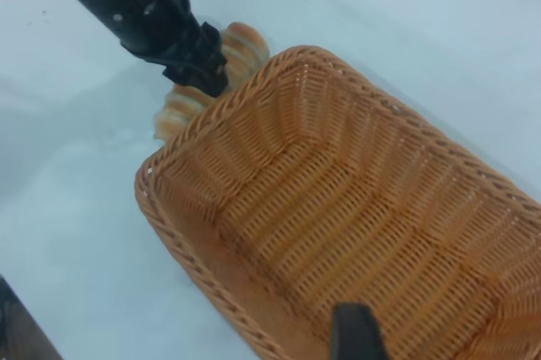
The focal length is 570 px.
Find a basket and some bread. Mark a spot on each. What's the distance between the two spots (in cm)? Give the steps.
Basket: pixel (333, 224), depth ≈ 48.2 cm
Bread: pixel (240, 42), depth ≈ 49.9 cm
Offset across the image ≈ 17.5 cm
Depth offset = 49.9 - 48.2 = 1.7 cm
Distance = √(offset across the image² + depth offset²) = √(17.5² + 1.7²) = 17.6 cm
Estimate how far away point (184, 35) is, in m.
0.425
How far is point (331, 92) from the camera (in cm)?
47.4
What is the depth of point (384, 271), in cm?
46.0
